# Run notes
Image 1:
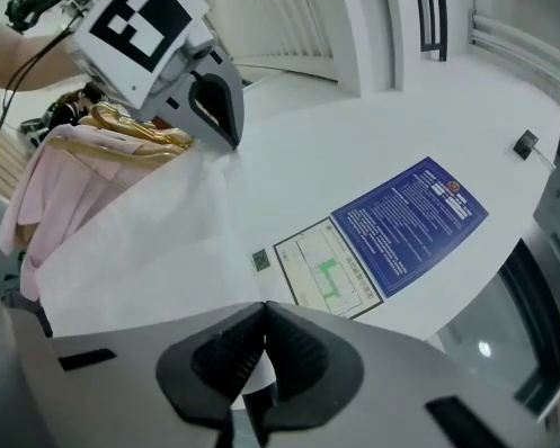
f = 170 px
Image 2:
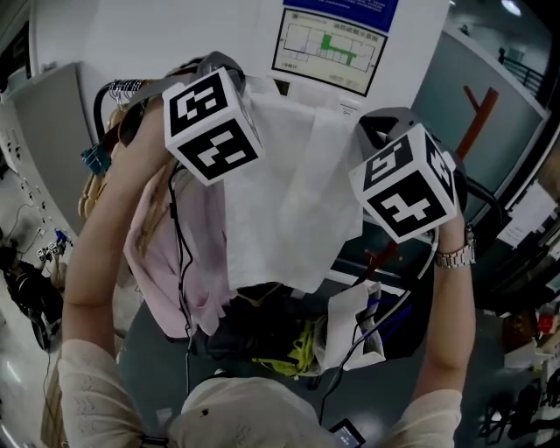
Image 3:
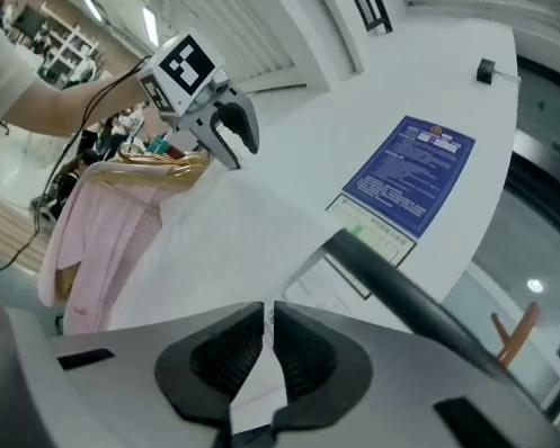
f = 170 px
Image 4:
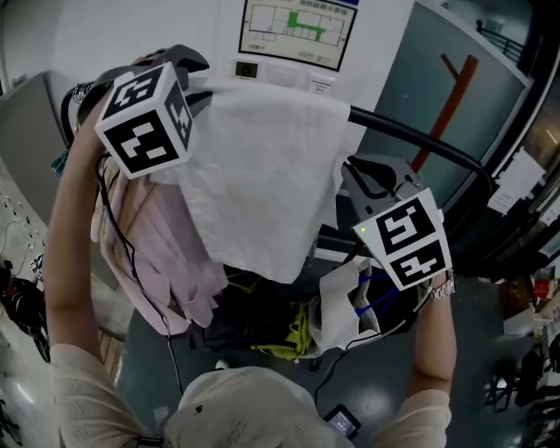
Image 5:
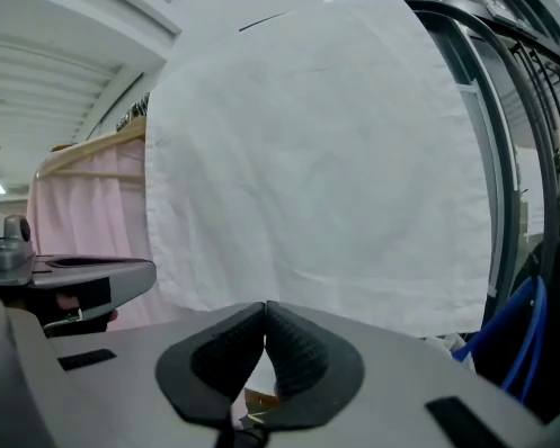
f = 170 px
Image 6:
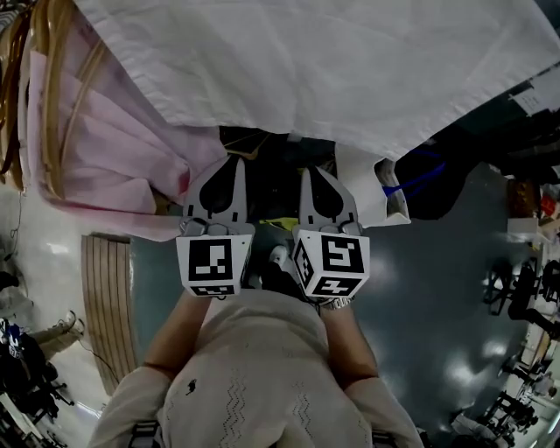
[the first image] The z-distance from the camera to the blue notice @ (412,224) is 43.9 cm.
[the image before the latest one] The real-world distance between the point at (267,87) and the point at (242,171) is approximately 12.0 cm.
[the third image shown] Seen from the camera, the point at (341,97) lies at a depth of 84.6 cm.
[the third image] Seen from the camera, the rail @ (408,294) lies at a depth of 8.8 cm.
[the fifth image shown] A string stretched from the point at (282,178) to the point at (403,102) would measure 16.3 cm.
